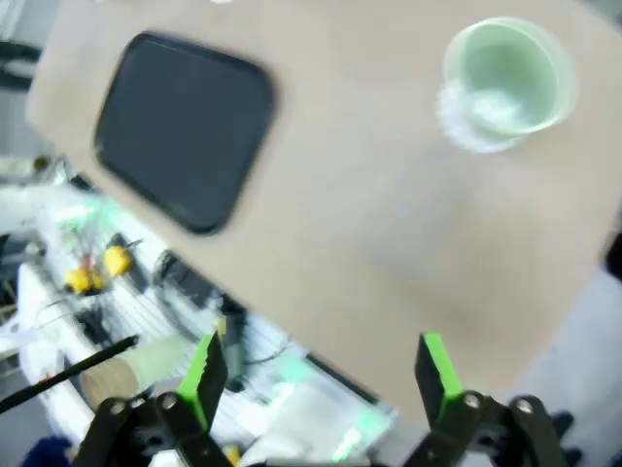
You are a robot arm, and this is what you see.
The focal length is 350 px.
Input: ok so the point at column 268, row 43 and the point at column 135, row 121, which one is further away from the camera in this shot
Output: the point at column 135, row 121
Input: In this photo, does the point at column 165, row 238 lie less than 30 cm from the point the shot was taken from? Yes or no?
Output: no
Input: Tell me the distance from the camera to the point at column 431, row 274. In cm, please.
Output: 39.4 cm
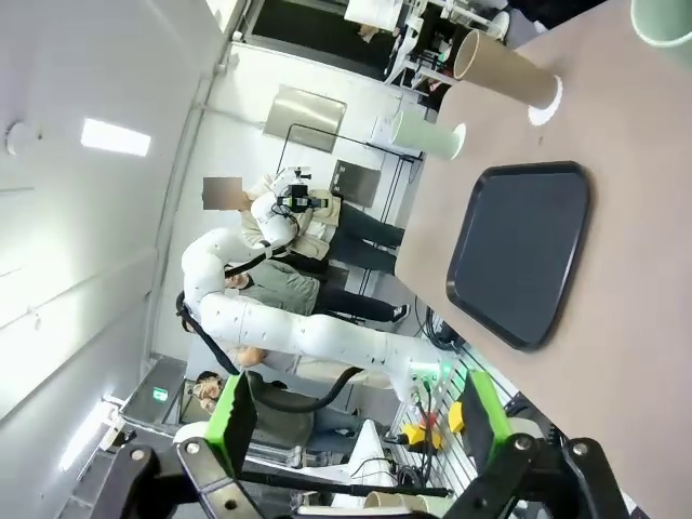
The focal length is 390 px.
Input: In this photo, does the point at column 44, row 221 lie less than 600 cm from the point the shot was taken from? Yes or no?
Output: yes
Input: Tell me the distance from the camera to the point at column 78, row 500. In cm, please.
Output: 286.8 cm
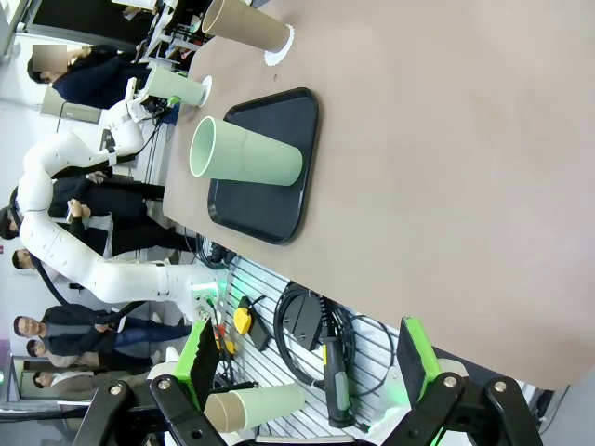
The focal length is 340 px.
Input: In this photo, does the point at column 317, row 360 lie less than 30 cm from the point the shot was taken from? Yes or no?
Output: no
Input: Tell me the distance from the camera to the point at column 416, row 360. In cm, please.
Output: 10.8 cm
